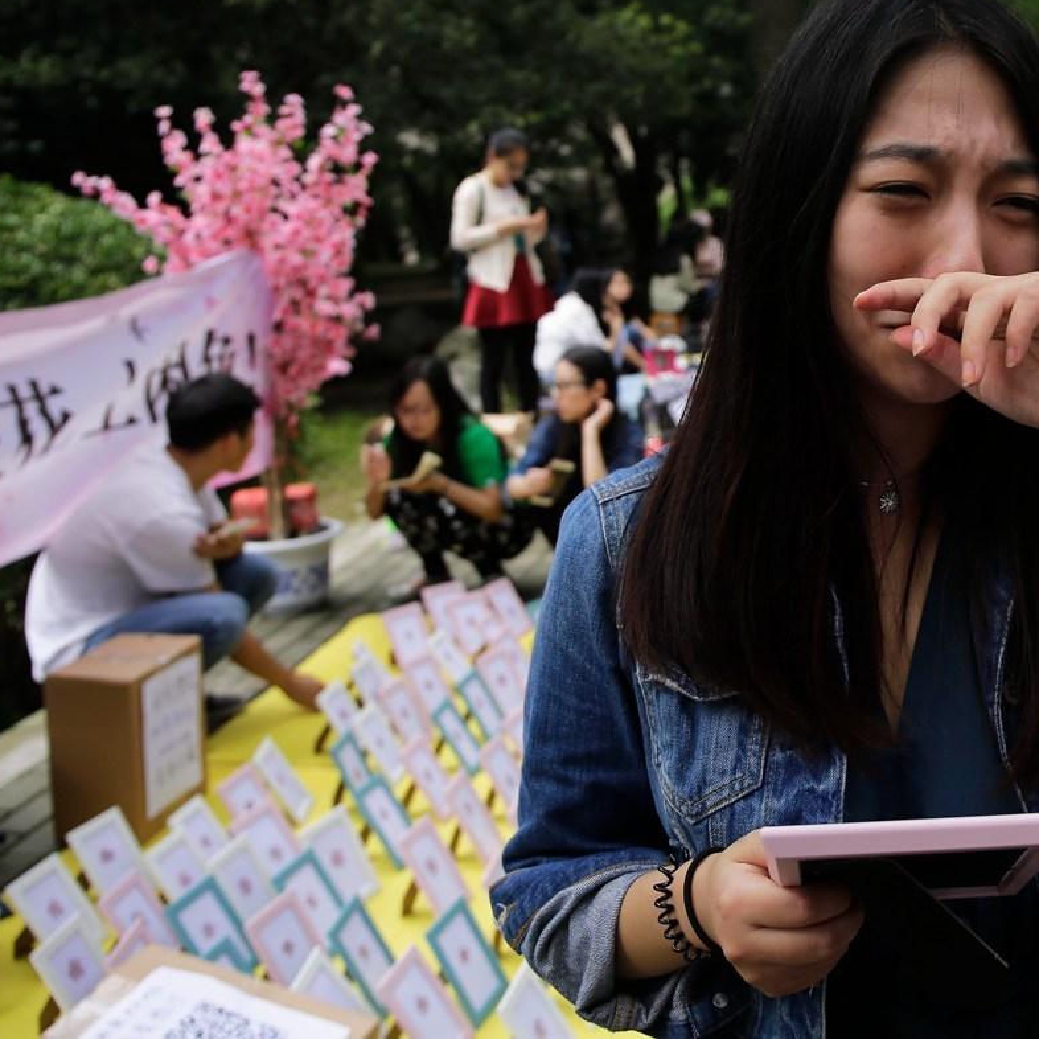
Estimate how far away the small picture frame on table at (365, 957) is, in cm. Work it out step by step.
Edge pixels: (332, 926), (385, 1012)
Actual size ≈ 20.3 cm
Apparent size = sqrt((385 - 332)^2 + (1012 - 926)^2) = 101 px
Focal length ≈ 1500 px
Depth = focal length * actual size / apparent size = 1500 * 20.3 / 101 = 301.5 cm
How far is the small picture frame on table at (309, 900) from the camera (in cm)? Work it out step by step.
Edge pixels: (289, 863), (338, 921)
Actual size ≈ 16.7 cm
Apparent size = sqrt((338 - 289)^2 + (921 - 863)^2) = 76 px
Depth = focal length * actual size / apparent size = 1500 * 16.7 / 76 = 329.6 cm
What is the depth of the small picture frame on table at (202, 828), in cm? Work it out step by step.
Edge pixels: (180, 807), (222, 849)
Actual size ≈ 14.1 cm
Apparent size = sqrt((222 - 180)^2 + (849 - 807)^2) = 59 px
Depth = focal length * actual size / apparent size = 1500 * 14.1 / 59 = 358.5 cm
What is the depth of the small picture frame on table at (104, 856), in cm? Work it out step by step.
Edge pixels: (90, 819), (125, 880)
Actual size ≈ 15.9 cm
Apparent size = sqrt((125 - 90)^2 + (880 - 819)^2) = 70 px
Depth = focal length * actual size / apparent size = 1500 * 15.9 / 70 = 340.7 cm
